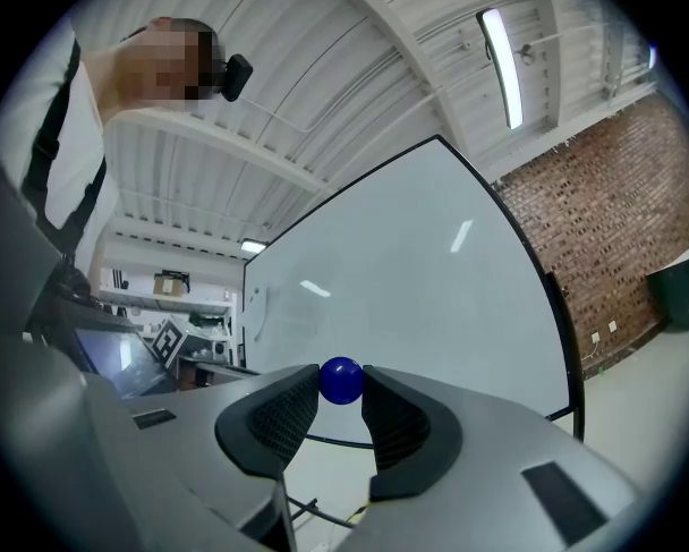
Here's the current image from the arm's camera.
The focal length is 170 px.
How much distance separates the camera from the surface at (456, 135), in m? 1.347
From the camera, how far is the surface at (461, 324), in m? 0.363
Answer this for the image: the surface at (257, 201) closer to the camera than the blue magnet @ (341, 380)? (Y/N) N
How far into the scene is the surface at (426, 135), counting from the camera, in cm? 144.1
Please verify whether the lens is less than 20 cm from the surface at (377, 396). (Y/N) Y
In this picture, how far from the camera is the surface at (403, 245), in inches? 19.4
